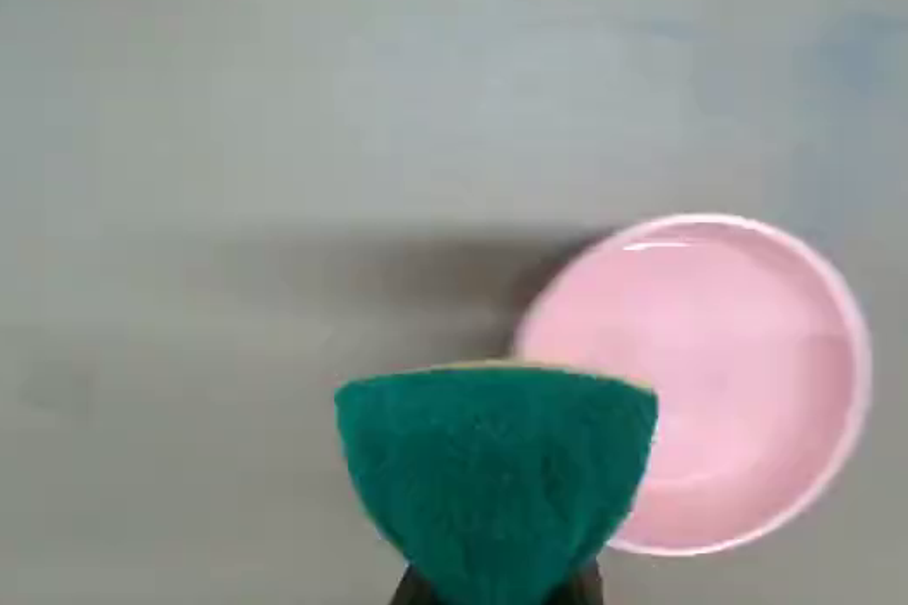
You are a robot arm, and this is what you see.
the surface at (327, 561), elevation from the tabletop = 0.0 centimetres
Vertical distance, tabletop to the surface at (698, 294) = 1.7 centimetres
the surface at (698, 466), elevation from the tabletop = 2.3 centimetres
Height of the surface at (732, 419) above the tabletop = 2.0 centimetres
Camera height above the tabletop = 28.5 centimetres
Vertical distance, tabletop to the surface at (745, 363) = 1.9 centimetres
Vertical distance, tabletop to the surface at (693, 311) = 1.6 centimetres
